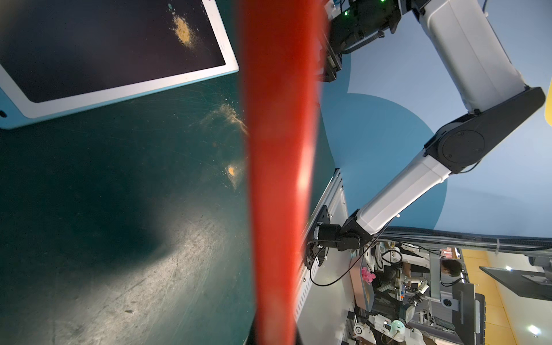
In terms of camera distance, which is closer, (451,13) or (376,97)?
(451,13)

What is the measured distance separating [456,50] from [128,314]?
0.538m

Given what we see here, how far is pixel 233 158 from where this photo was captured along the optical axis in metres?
0.308

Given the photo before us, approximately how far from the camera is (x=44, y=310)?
0.492 ft

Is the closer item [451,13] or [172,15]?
[172,15]

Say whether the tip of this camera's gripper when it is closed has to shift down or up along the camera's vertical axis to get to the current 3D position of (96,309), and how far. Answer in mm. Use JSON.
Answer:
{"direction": "down", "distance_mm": 55}

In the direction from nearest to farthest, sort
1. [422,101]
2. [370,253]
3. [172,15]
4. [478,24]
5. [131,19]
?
[131,19] → [172,15] → [478,24] → [422,101] → [370,253]

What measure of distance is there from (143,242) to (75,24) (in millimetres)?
194

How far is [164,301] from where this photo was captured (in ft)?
0.728

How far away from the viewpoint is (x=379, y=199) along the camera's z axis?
43.3cm

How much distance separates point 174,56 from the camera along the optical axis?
0.234 m

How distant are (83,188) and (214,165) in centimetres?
13.9

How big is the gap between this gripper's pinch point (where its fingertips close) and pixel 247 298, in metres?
0.275

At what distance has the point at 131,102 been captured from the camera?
198 mm

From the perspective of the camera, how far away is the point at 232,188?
306 millimetres

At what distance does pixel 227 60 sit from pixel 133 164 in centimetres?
20.2

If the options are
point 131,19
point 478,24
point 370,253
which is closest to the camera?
point 131,19

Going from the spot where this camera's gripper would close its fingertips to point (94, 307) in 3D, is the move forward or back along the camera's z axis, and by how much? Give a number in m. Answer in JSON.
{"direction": "forward", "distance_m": 0.077}

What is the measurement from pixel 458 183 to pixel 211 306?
2.441 ft

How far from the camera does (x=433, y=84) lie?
50.9cm

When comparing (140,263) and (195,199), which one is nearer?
(140,263)

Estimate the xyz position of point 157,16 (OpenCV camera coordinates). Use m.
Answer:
(-0.131, -0.178, 0.219)

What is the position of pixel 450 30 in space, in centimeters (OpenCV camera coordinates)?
(26.5, -21.4, 28.9)

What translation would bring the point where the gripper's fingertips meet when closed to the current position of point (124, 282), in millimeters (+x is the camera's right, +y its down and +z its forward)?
(-147, 41, 96)

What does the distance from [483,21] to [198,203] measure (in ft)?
1.516

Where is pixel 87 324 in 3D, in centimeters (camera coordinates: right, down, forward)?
(-16.3, 11.6, 16.9)

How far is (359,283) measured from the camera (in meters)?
0.769
